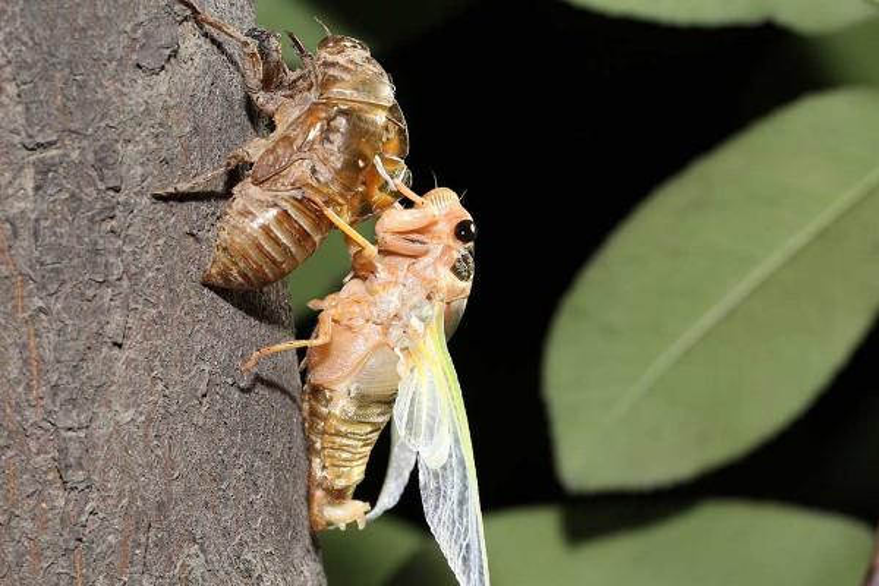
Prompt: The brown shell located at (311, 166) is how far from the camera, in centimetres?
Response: 16.2 cm

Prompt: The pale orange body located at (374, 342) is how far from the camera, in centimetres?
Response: 17.8 cm

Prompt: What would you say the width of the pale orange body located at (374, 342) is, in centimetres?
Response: 1.4 cm

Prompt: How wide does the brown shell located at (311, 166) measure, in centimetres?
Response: 1.7 cm

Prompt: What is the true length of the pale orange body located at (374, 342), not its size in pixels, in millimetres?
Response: 40 mm

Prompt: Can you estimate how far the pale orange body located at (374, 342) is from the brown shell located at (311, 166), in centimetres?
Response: 2.5 cm

